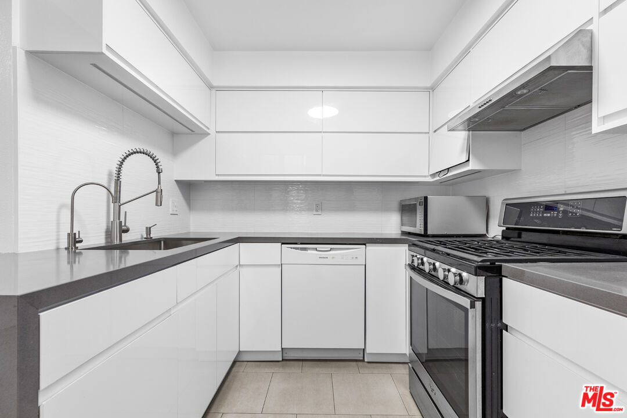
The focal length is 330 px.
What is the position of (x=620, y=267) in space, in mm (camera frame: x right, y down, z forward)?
(904, 172, 957)

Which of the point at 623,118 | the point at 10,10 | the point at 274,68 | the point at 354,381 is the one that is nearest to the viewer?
the point at 623,118

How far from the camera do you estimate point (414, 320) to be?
6.09 feet

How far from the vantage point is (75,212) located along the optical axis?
1471mm

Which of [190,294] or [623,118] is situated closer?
[623,118]

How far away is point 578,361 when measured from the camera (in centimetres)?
74

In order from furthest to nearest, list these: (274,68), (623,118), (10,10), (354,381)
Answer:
(274,68)
(354,381)
(10,10)
(623,118)

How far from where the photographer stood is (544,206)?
1550mm

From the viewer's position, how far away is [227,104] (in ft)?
8.31

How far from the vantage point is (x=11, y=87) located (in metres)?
1.17

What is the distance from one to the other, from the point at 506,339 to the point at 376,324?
4.17ft

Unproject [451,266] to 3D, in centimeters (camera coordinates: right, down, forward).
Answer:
(55, 23, 131)

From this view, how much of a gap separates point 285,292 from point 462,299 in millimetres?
1335

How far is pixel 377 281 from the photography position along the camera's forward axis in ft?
7.41

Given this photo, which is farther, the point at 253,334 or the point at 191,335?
the point at 253,334

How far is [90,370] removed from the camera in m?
0.78

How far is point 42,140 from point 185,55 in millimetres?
1024

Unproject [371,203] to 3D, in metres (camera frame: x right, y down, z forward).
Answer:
(0.51, -0.05, 2.85)

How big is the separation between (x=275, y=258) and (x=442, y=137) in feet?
4.73

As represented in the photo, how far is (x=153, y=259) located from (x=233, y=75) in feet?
6.10

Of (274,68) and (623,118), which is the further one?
(274,68)

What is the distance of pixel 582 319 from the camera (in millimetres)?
733

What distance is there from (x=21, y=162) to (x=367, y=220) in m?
2.28
